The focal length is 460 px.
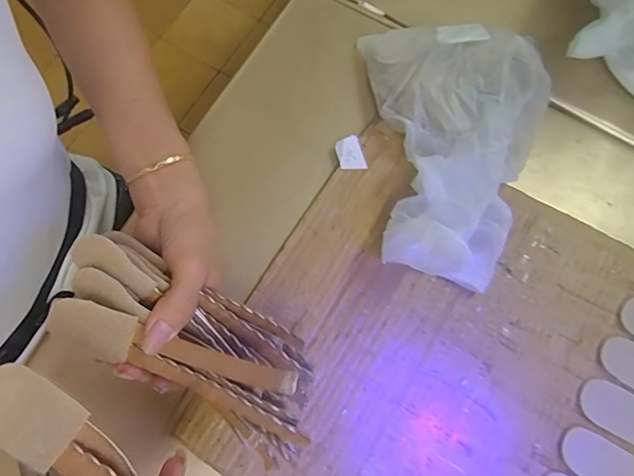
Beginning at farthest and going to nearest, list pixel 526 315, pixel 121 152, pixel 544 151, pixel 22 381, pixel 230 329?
pixel 544 151
pixel 526 315
pixel 121 152
pixel 230 329
pixel 22 381

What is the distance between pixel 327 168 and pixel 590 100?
0.815 ft

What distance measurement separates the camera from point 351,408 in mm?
336

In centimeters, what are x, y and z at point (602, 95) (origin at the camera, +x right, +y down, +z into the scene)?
(25.5, -12.7, 43.8)

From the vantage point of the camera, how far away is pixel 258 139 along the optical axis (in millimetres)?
397

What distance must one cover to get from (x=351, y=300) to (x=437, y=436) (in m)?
0.11

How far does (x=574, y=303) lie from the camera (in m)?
0.37

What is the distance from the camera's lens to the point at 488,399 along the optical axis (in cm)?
34.6

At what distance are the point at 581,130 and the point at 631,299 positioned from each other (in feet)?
0.49

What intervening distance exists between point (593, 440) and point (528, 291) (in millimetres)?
109

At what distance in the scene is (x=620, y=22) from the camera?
39.7 cm

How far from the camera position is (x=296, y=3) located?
435mm

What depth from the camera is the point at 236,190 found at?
378 mm

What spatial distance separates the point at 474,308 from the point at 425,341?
0.05 meters

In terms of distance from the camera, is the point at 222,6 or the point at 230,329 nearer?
the point at 230,329

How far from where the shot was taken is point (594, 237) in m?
0.39

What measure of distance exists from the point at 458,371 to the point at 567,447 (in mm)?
87

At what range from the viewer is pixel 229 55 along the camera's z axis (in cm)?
122.0

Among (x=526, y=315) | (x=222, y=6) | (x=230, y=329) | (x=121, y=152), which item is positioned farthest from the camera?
(x=222, y=6)

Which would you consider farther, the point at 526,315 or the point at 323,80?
the point at 323,80

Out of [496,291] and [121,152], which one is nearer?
[121,152]

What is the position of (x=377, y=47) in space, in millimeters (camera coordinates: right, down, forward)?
(52, -166, 409)

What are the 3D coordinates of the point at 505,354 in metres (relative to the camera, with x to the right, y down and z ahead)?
(0.138, 0.086, 0.356)
